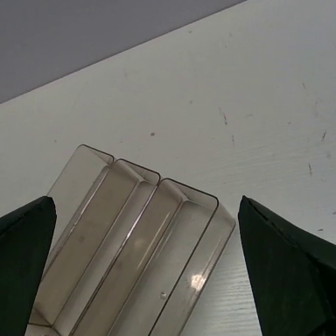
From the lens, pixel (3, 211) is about 590 millimeters away.
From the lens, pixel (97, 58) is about 667 millimeters away.
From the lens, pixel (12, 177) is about 622 millimeters away.
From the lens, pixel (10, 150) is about 669 millimeters away.
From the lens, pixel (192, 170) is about 447 millimeters away.
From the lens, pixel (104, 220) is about 474 millimeters away.
